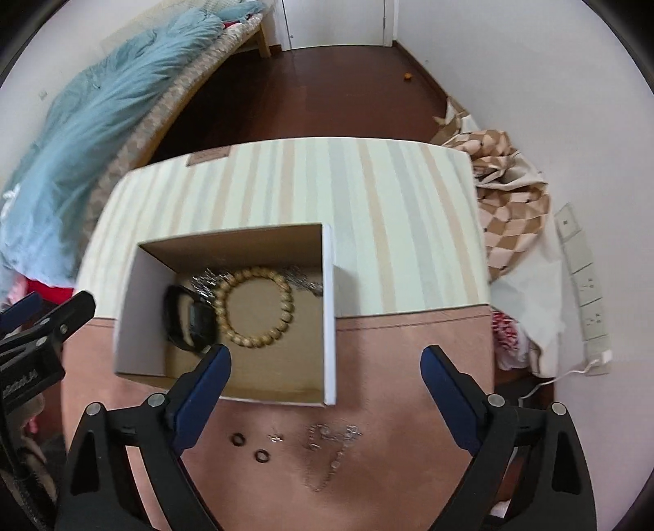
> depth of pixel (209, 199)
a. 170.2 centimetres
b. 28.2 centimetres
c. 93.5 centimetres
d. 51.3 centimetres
b
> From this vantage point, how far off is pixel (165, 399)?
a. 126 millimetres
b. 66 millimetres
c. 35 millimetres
b
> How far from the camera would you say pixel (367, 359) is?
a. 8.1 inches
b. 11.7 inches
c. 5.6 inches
a
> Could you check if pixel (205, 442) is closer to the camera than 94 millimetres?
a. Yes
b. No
b
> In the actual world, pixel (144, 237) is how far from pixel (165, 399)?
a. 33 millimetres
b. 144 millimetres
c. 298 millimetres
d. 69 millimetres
c
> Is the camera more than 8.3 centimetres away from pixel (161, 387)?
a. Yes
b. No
a
